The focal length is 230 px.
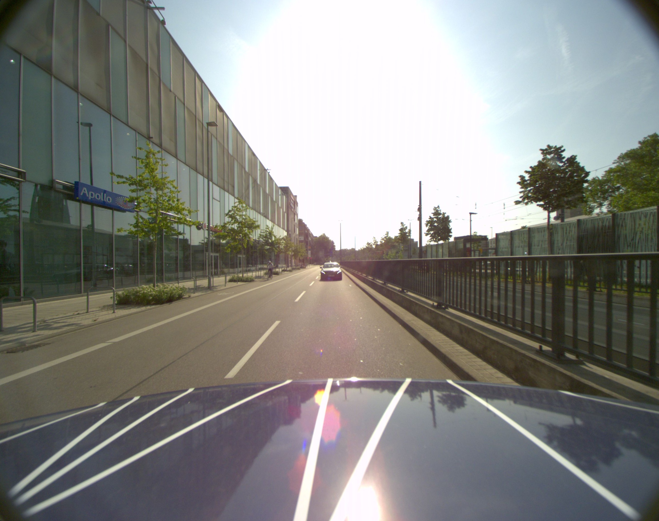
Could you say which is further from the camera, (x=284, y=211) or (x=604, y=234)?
(x=284, y=211)

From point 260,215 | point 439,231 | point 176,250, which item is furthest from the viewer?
point 260,215

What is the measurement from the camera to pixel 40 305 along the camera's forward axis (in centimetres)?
889

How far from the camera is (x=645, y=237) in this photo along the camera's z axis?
25.1 ft

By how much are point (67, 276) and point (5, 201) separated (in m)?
12.0

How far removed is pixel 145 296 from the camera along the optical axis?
8.91 meters

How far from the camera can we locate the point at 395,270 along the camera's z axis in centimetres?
791

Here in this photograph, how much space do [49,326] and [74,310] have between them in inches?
90.4

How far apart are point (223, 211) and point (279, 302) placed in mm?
18185

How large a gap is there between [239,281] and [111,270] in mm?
8275

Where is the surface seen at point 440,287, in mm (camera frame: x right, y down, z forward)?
(2165, 477, 4584)

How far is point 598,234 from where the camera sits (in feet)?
29.8

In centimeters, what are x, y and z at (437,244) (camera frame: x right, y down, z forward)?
(915, -163, 1982)

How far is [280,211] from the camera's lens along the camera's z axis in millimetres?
50099

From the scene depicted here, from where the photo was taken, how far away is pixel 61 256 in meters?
42.8

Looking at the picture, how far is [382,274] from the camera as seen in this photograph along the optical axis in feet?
32.8

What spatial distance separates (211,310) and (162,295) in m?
2.78

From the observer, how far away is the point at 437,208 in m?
19.9

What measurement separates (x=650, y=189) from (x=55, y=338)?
180 ft

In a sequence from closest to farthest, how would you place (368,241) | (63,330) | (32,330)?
(32,330)
(63,330)
(368,241)

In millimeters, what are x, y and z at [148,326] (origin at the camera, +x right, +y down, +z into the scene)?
(-5212, 1803, 6629)

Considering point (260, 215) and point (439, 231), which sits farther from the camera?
point (260, 215)

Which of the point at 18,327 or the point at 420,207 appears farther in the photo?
the point at 420,207
